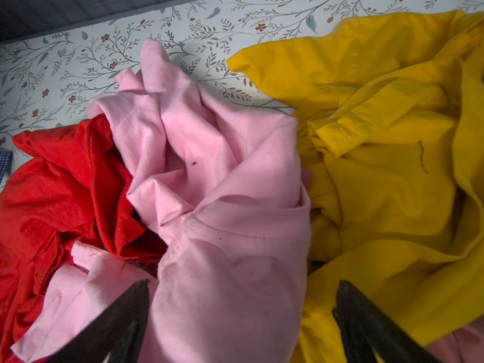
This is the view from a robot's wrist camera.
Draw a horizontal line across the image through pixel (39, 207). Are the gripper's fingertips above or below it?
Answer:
The gripper's fingertips appear below pixel (39, 207) in the image.
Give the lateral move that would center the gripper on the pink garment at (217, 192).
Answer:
1.6 cm left, approximately.
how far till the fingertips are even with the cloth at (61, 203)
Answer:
The cloth at (61, 203): 12.6 cm.
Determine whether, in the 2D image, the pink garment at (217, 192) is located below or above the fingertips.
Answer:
In the 2D image, the pink garment at (217, 192) is above the fingertips.
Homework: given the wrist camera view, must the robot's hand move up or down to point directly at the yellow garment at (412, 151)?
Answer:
Should be up.
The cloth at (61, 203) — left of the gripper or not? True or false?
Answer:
true
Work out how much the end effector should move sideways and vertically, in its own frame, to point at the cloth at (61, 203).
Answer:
You'd move 19.2 cm left and 3.9 cm down.
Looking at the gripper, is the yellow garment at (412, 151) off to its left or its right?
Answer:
From what I can see, right.
